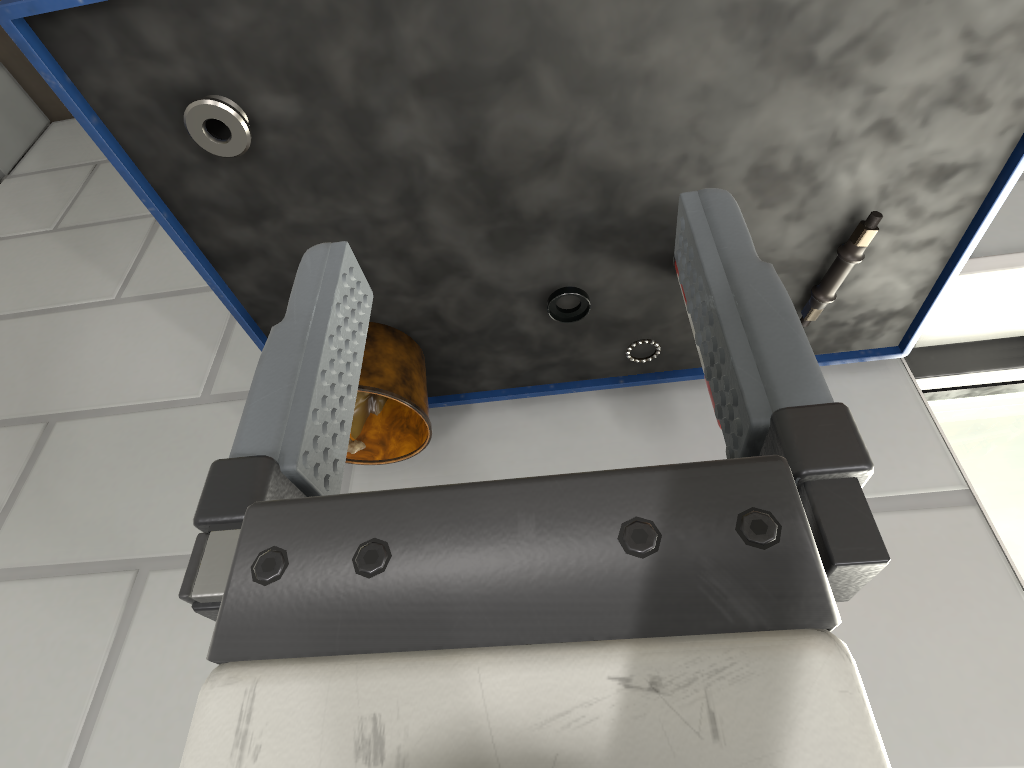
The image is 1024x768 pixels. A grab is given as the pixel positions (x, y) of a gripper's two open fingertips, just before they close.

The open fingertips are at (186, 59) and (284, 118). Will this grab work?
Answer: No

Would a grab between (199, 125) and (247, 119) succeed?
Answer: No

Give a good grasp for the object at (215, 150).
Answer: [[173, 90], [267, 148]]

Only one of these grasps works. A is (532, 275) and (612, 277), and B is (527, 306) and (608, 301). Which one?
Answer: B

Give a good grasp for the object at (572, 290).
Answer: [[557, 331], [583, 269]]

